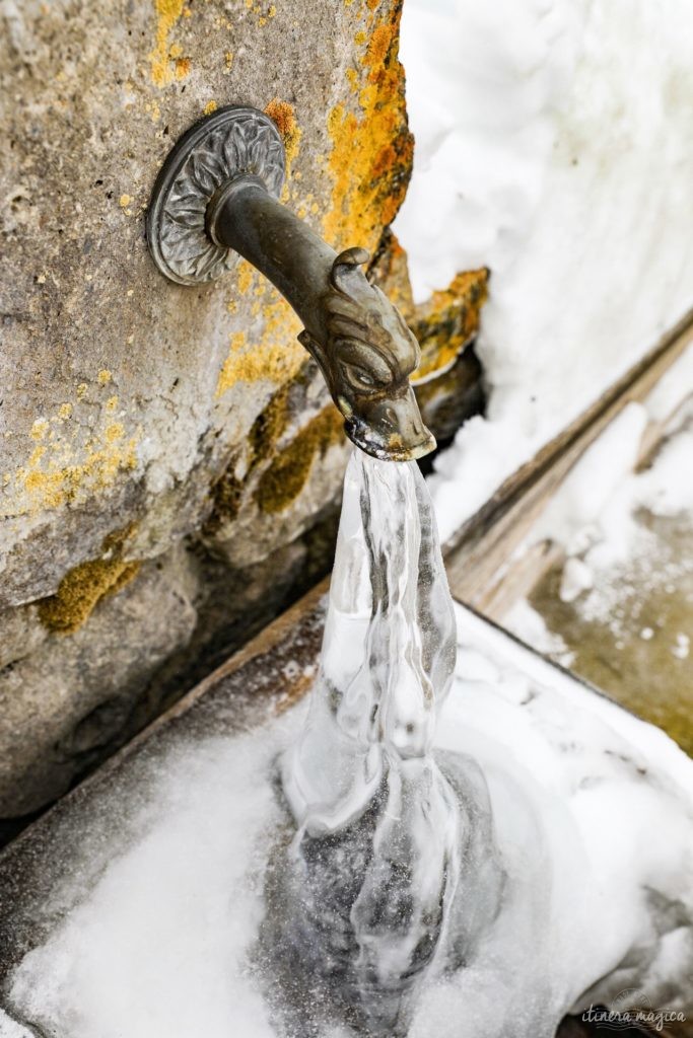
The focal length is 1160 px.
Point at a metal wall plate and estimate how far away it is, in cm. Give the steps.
Position in the image: (199, 183)
Edge pixels: (161, 271), (253, 109)
Size in pixels = sqrt((253 - 161)^2 + (271 - 109)^2) = 186 px
Physical size: about 9.9 cm
Distance from the camera = focal length * physical size / size in pixels = 1160 * 9.9 / 186 = 61.7 cm
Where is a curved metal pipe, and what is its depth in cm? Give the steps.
Position in the image: (294, 270)
Edge pixels: (182, 139), (431, 447)
Size in pixels = sqrt((431 - 182)^2 + (447 - 139)^2) = 396 px
Physical size: about 19.7 cm
Distance from the camera = focal length * physical size / size in pixels = 1160 * 19.7 / 396 = 57.7 cm
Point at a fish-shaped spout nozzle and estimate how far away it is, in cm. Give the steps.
Position in the image: (369, 364)
Edge pixels: (338, 256), (398, 460)
Size in pixels = sqrt((398 - 338)^2 + (460 - 256)^2) = 213 px
Physical size: about 10.2 cm
Distance from the camera = focal length * physical size / size in pixels = 1160 * 10.2 / 213 = 55.5 cm
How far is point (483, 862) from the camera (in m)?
0.775
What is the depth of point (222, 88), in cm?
61.3
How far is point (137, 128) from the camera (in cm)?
58.3
